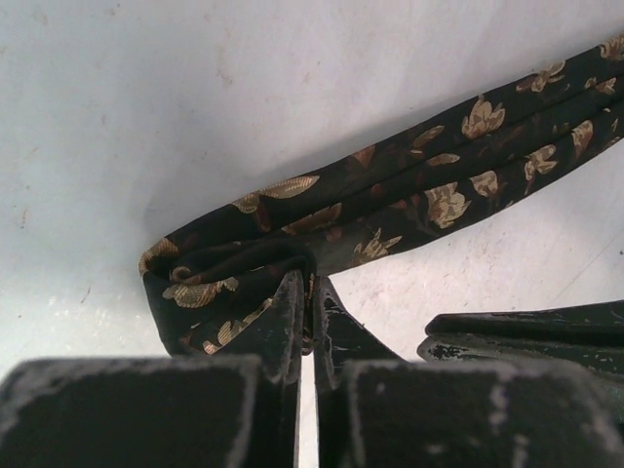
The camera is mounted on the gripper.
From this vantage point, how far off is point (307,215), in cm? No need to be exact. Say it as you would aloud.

Seventeen centimetres.

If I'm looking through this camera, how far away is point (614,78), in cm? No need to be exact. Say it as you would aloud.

Twenty-six centimetres.

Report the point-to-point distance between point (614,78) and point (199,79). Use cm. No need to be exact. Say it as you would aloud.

Twenty-six centimetres.

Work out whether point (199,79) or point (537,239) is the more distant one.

Point (537,239).

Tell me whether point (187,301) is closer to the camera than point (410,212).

Yep.

